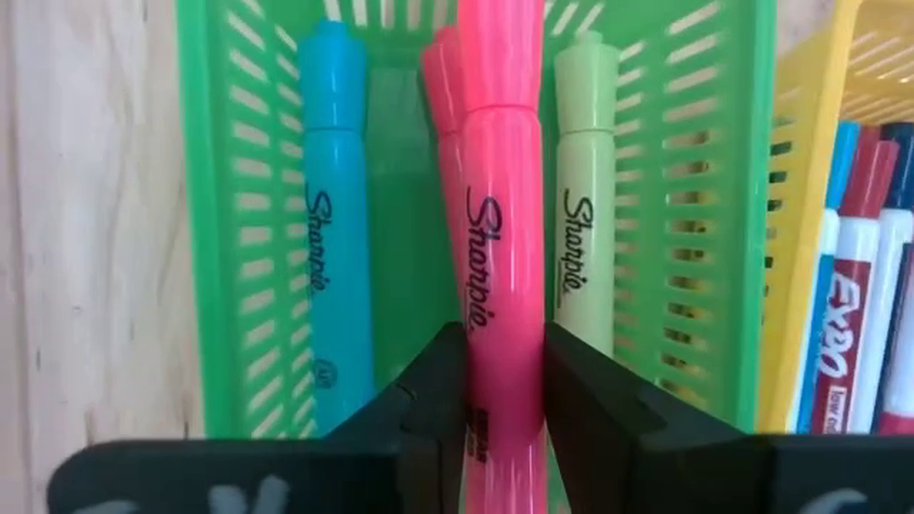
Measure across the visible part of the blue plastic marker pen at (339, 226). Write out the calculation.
Real span ≈ 1.5 cm
Edges: (309, 228), (367, 226)
Span in pixels = √((367 - 309)² + (228 - 226)²) = 58 px
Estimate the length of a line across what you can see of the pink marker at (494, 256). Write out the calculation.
Real span ≈ 1.5 cm
Edges: (467, 257), (543, 256)
Span in pixels = √((543 - 467)² + (257 - 256)²) = 76 px
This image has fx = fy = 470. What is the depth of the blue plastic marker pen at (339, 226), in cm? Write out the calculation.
Depth = focal length · real span / span in pixels = 470 · 1.5 / 58 = 12.2 cm
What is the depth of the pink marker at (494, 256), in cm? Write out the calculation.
Depth = focal length · real span / span in pixels = 470 · 1.5 / 76 = 9.3 cm
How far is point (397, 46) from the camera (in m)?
0.130
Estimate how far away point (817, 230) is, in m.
0.098
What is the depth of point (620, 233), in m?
0.139
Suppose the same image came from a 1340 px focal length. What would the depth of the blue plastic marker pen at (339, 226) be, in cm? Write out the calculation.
Depth = focal length · real span / span in pixels = 1340 · 1.5 / 58 = 34.7 cm
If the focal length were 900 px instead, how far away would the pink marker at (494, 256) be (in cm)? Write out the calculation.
Depth = focal length · real span / span in pixels = 900 · 1.5 / 76 = 17.8 cm
